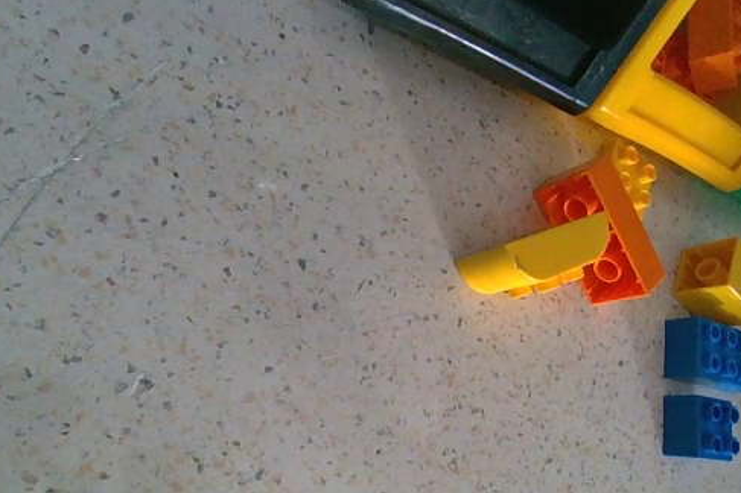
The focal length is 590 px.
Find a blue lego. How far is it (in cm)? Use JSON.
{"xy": [706, 352], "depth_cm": 30.5}
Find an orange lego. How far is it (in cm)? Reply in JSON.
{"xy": [612, 184], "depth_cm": 25.9}
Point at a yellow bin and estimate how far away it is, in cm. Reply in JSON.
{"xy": [725, 139], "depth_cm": 29.2}
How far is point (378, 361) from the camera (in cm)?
22.5
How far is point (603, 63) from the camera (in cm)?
24.2
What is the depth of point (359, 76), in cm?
23.4
